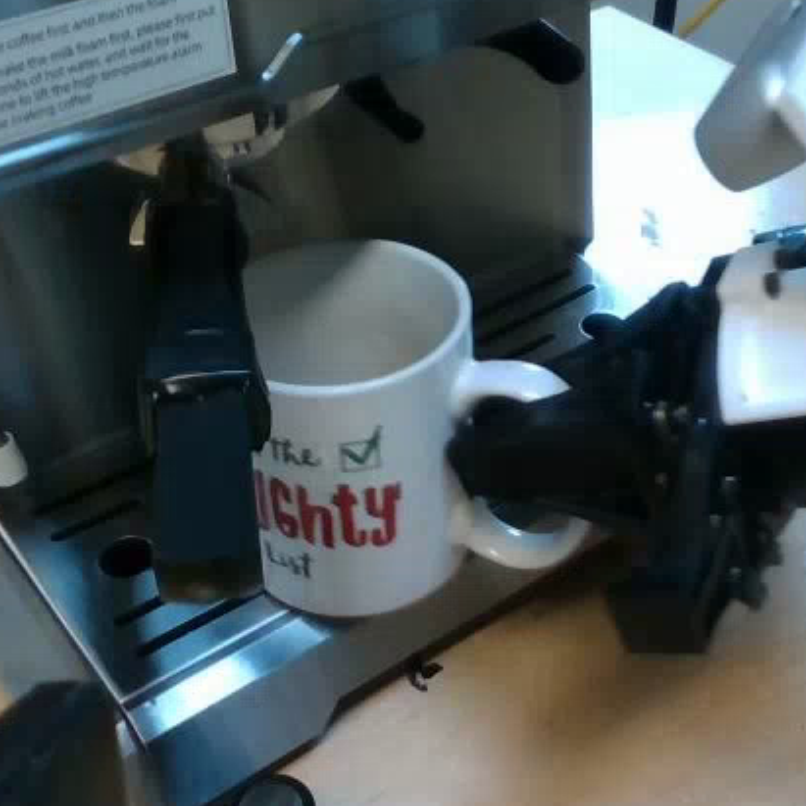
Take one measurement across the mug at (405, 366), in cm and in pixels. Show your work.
Actual size: about 11.3 cm
Edge pixels: (392, 244), (430, 593)
Apparent size = sqrt((430 - 392)^2 + (593 - 244)^2) = 351 px
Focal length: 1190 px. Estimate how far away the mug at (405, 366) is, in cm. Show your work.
Depth = focal length * actual size / apparent size = 1190 * 11.3 / 351 = 38.3 cm
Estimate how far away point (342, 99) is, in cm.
41.9
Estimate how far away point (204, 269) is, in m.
0.282
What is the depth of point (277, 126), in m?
0.318
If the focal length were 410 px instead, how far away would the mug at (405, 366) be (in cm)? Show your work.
Depth = focal length * actual size / apparent size = 410 * 11.3 / 351 = 13.2 cm
